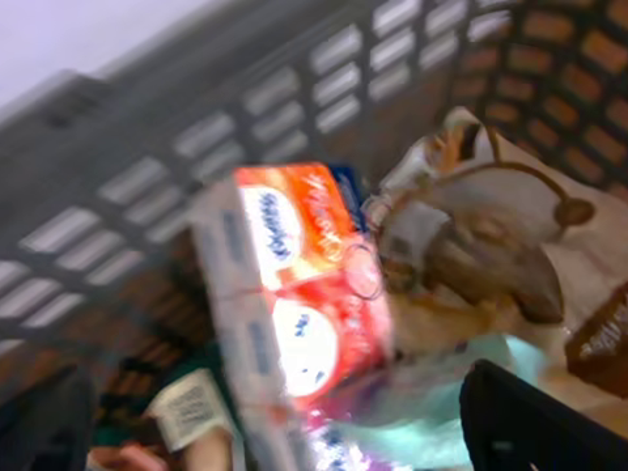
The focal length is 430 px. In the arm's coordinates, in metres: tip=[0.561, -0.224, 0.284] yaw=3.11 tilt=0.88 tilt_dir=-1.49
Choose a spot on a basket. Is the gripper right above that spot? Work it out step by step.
Basket: at (34, 279)
Spot straight below the gripper: (311, 403)
Gap right in the picture ≈ -0.121 m
Gap up in the picture ≈ 0.049 m
Picture right, in the arm's axes = (cos(yaw), sin(yaw)) = (cos(3.11), sin(3.11)) = (-1.000, 0.032)
Picture up, in the arm's axes = (-sin(yaw), cos(yaw)) = (-0.032, -1.000)
Move = gap right × picture right + gap up × picture up = -0.121 × (-1.000, 0.032) + 0.049 × (-0.032, -1.000) = (0.119, -0.053) m
Target = tip + move = (0.561, -0.224) + (0.119, -0.053) = (0.680, -0.277) m
Distance to move = √(0.119² + (-0.053)²) = 0.130 m
Lined up (within 0.02 m)? 0.130 ≥ 0.02, so no
